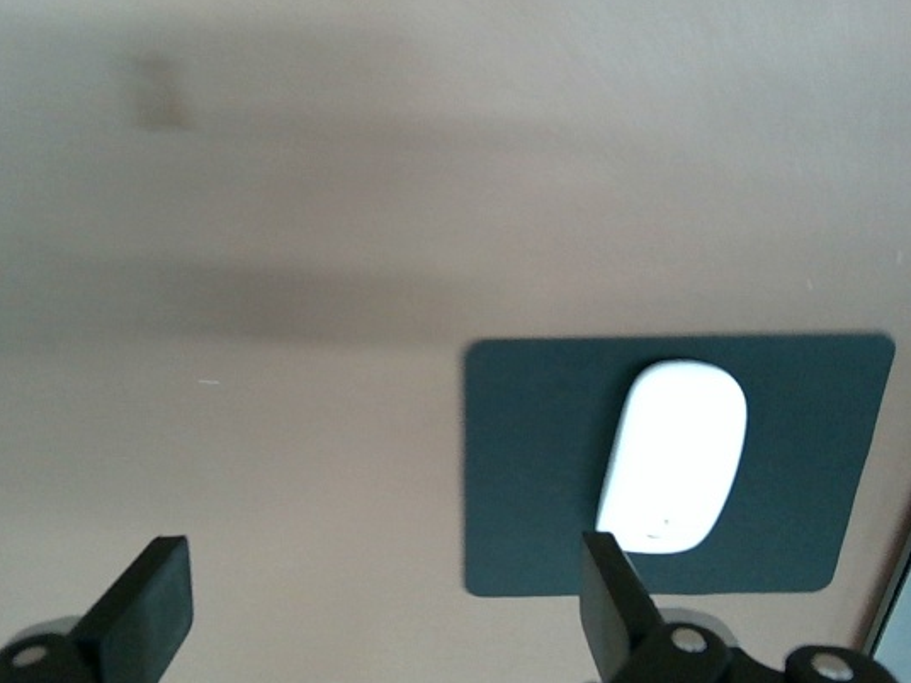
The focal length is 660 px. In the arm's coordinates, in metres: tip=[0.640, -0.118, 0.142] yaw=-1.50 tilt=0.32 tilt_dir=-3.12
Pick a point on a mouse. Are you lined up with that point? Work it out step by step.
Mouse: pixel (680, 437)
Where the gripper would land: (411, 302)
Error right in the picture: about 0.128 m
Error up in the picture: about -0.065 m
Picture right, in the arm's axes = (cos(yaw), sin(yaw)) = (cos(-1.50), sin(-1.50)) = (0.071, -0.997)
Picture up, in the arm's axes = (-sin(yaw), cos(yaw)) = (0.997, 0.071)
Move = error right * picture right + error up * picture up = 0.128 * (0.071, -0.997) + (-0.065) * (0.997, 0.071) = (-0.056, -0.132) m
Goal = tip + move = (0.640, -0.118) + (-0.056, -0.132) = (0.584, -0.250) m
Distance to move = sqrt((-0.056)^2 + (-0.132)^2) = 0.143 m
Lined up (within 0.02 m)? 0.143 >= 0.02, so no
